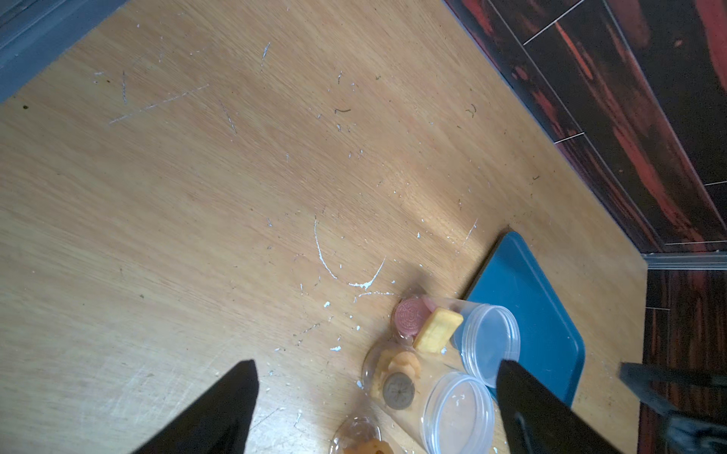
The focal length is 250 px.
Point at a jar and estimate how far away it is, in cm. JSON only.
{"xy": [437, 401], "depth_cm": 20.0}
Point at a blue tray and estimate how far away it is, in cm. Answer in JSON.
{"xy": [511, 284], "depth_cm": 42.4}
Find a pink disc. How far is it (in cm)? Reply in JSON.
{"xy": [412, 313], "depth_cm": 30.0}
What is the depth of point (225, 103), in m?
0.253
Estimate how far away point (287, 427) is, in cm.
24.6
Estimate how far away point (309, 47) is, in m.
0.305
